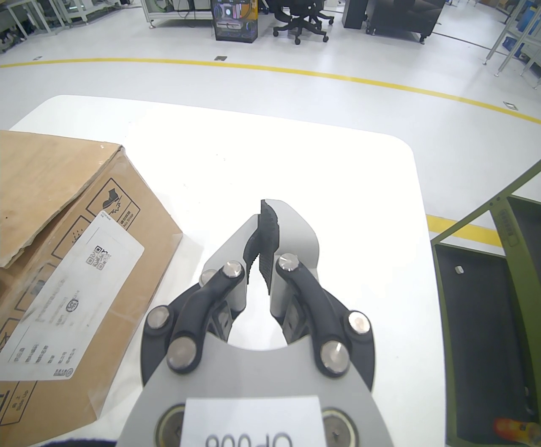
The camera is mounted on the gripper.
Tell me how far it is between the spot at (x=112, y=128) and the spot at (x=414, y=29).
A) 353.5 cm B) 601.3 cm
A) 353.5 cm
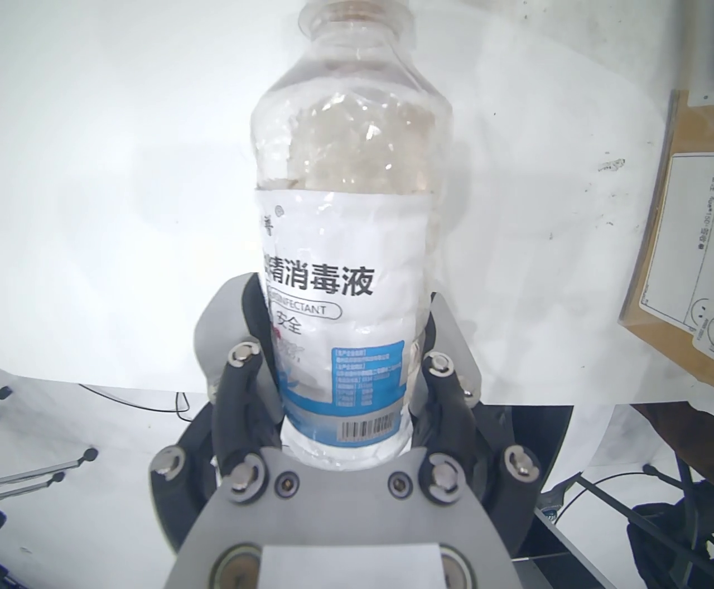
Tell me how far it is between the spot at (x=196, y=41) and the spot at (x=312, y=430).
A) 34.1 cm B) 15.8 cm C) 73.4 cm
B) 15.8 cm
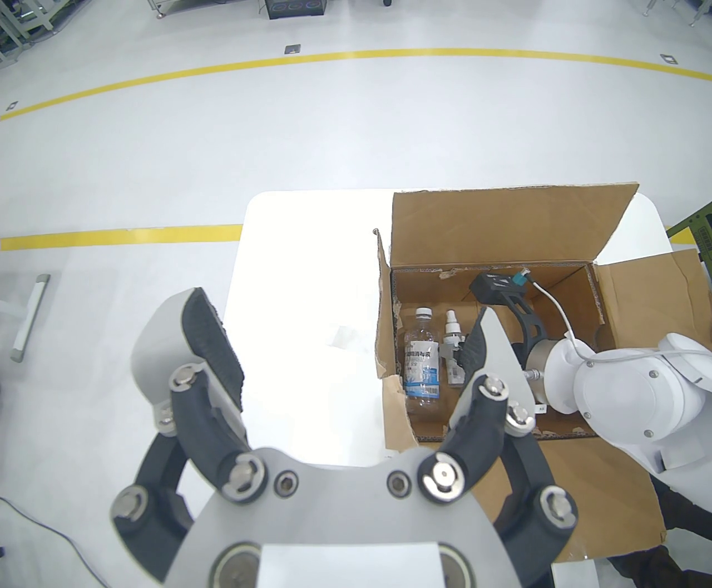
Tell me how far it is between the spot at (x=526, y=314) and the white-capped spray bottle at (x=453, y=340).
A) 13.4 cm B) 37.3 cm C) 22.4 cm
A) 13.4 cm
